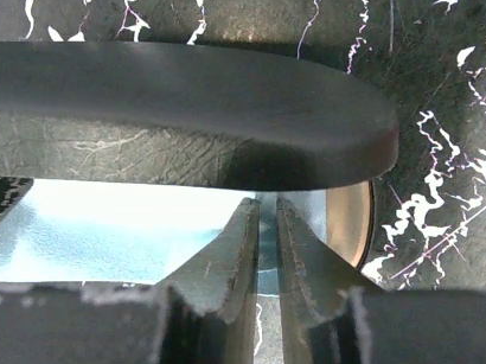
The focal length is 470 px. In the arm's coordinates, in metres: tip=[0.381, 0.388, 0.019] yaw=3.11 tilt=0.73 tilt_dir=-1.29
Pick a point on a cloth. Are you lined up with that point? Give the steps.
Cloth: at (89, 225)
Spot straight below the gripper: (271, 207)
Error right in the picture: about -0.064 m
Error up in the picture: about -0.008 m
Picture right, in the arm's axes = (cos(yaw), sin(yaw)) = (cos(3.11), sin(3.11)) = (-1.000, 0.032)
Picture up, in the arm's axes = (-sin(yaw), cos(yaw)) = (-0.032, -1.000)
Move = error right * picture right + error up * picture up = -0.064 * (-1.000, 0.032) + (-0.008) * (-0.032, -1.000) = (0.064, 0.006) m
Goal = tip + move = (0.381, 0.388) + (0.064, 0.006) = (0.445, 0.394) m
Length of the move = sqrt(0.064^2 + 0.006^2) = 0.064 m
Lined up (within 0.02 m)? 0.064 >= 0.02, so no
